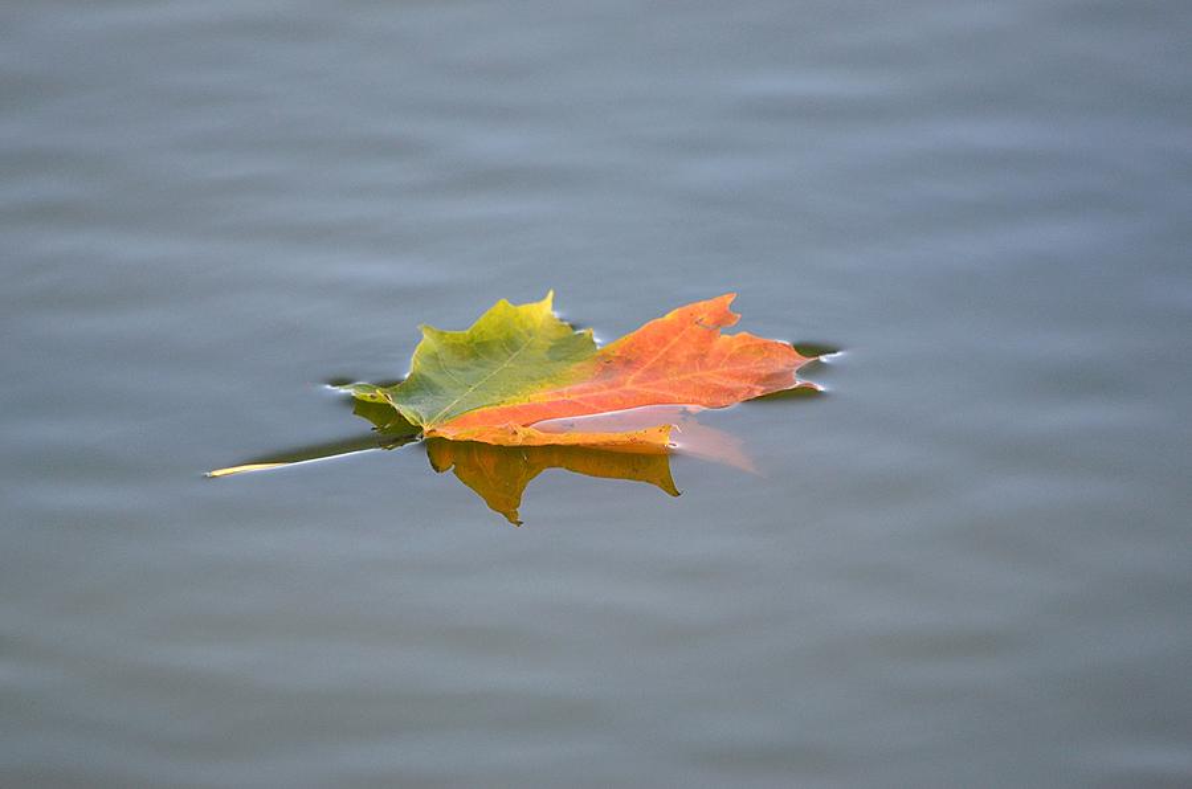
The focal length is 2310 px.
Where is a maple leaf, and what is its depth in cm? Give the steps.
Location: (580, 376)
Opposite edges: (346, 388), (811, 360)
Apparent size = √((811 - 346)² + (388 - 360)²) = 466 px
True size ≈ 11.5 cm
Depth = focal length · true size / apparent size = 2310 · 11.5 / 466 = 57.0 cm
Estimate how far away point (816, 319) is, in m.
0.620
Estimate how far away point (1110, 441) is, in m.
0.558
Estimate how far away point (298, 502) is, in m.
0.544
